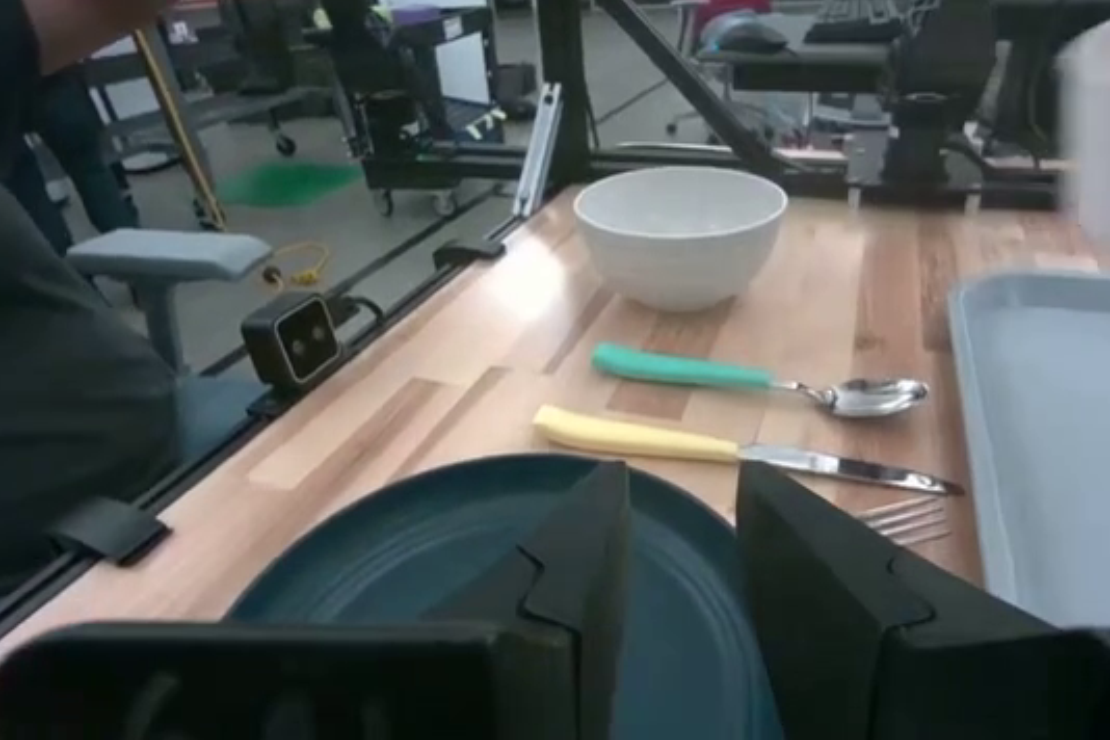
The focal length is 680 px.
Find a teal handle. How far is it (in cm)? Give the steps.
Position in the image: (637, 364)
Endpoints: (593, 356), (767, 386)
Size in pixels = sqrt((767 - 593)^2 + (386 - 356)^2) = 177 px
Actual size: about 10.8 cm
Distance from the camera = focal length * actual size / size in pixels = 680 * 10.8 / 177 = 41.5 cm
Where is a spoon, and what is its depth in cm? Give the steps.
Position in the image: (867, 398)
Endpoints: (594, 364), (918, 403)
Size in pixels = sqrt((918 - 594)^2 + (403 - 364)^2) = 326 px
Actual size: about 18.8 cm
Distance from the camera = focal length * actual size / size in pixels = 680 * 18.8 / 326 = 39.2 cm
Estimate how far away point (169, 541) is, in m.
0.324
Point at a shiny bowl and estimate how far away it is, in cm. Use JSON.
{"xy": [653, 202], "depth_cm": 54.4}
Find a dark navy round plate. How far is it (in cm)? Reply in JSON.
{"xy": [400, 549], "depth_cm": 28.3}
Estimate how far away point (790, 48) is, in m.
1.121
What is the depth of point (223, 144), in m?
4.313
